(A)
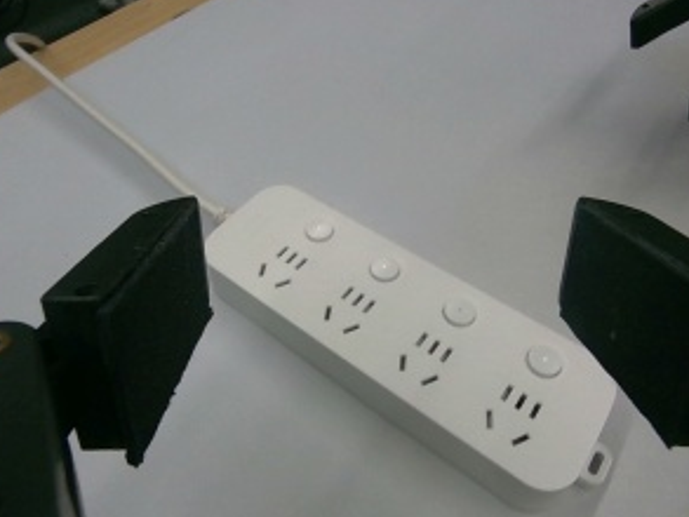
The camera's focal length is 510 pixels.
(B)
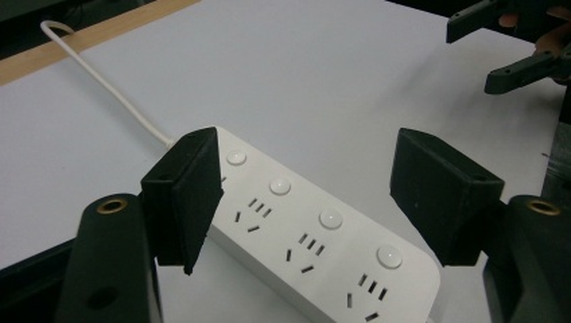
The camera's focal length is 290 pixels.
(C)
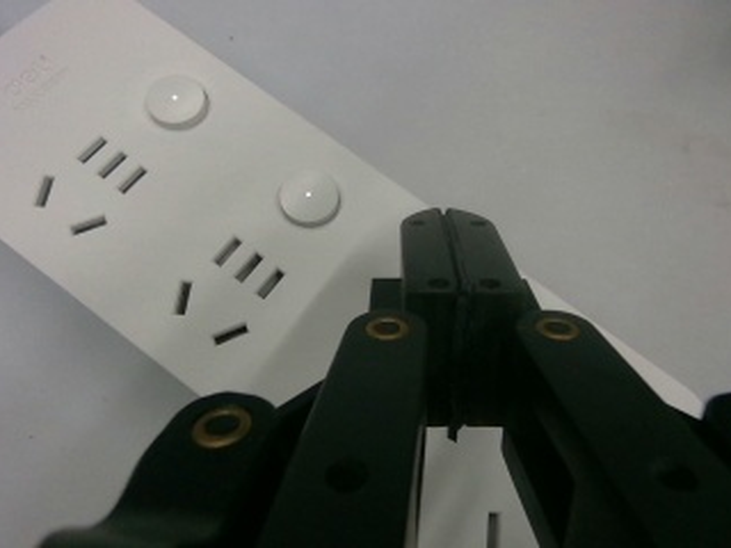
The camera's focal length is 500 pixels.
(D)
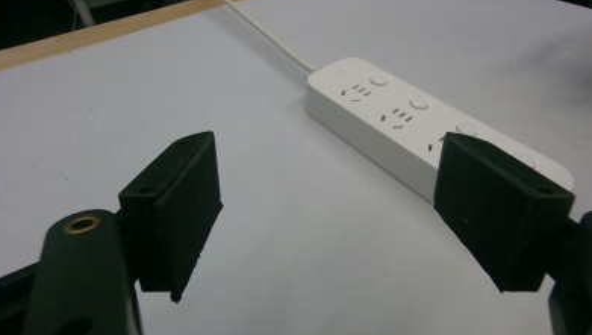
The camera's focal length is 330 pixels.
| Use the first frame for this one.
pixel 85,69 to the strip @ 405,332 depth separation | 19.6 cm. |
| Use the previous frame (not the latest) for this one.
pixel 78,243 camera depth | 11.9 cm. |
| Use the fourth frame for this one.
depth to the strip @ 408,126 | 24.3 cm. |
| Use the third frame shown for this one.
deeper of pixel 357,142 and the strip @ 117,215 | Pixel 357,142. |
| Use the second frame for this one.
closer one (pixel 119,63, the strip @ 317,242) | The strip @ 317,242. |
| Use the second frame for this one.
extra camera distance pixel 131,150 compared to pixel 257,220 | 7.7 cm. |
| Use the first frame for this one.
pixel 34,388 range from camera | 6.1 cm. |
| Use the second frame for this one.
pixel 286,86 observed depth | 33.4 cm. |
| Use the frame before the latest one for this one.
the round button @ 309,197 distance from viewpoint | 12.3 cm. |
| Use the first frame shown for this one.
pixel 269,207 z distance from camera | 28.3 cm. |
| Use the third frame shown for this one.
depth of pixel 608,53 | 17.8 cm. |
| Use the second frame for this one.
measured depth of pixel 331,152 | 27.1 cm. |
